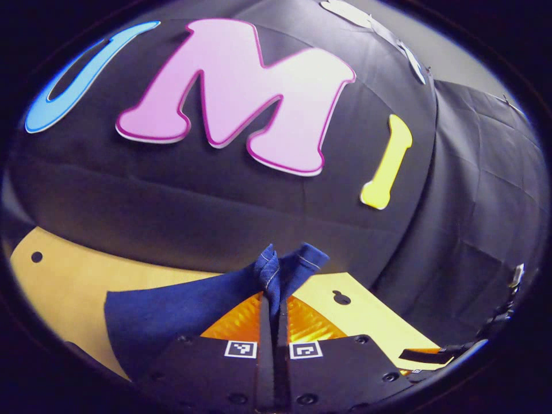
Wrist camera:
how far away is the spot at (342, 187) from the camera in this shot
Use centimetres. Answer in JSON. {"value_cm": 37.9}
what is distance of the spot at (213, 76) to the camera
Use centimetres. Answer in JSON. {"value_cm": 19.3}
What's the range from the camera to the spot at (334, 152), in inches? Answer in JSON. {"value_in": 13.1}
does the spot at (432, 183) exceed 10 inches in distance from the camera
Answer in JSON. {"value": true}
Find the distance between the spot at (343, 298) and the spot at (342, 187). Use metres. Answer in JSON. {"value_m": 0.369}
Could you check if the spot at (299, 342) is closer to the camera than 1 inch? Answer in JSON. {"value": false}
